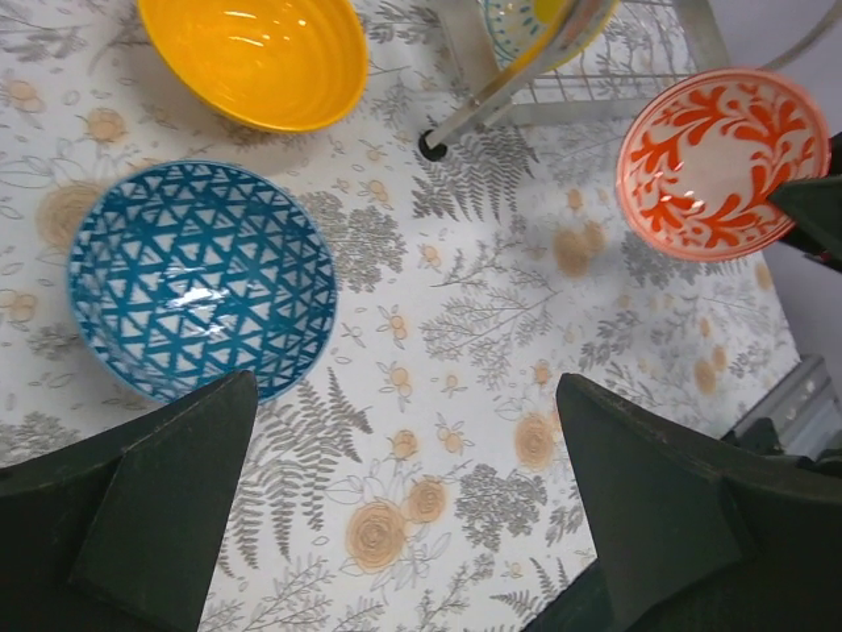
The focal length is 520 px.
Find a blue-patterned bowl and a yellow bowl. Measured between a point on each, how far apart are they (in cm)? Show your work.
Blue-patterned bowl: pixel (200, 270), depth ≈ 27.5 cm
Yellow bowl: pixel (279, 65), depth ≈ 32.1 cm
Gap in the image plane ≈ 13.6 cm
Depth gap = 32.1 - 27.5 = 4.6 cm
Straight-line distance = sqrt(gap in the image plane^2 + depth gap^2) = sqrt(13.6^2 + 4.6^2) = 14.4 cm
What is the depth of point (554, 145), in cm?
47.5
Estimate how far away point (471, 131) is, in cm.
42.1
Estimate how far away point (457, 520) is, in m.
0.344
